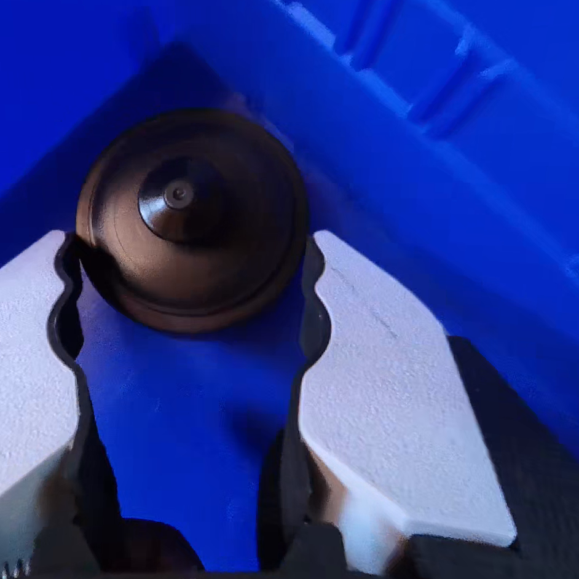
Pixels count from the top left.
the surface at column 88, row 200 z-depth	4.9 in
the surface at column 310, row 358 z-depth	4.3 in
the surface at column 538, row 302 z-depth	5.4 in
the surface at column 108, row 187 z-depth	4.8 in
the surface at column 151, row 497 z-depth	5.8 in
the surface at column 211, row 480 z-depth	5.9 in
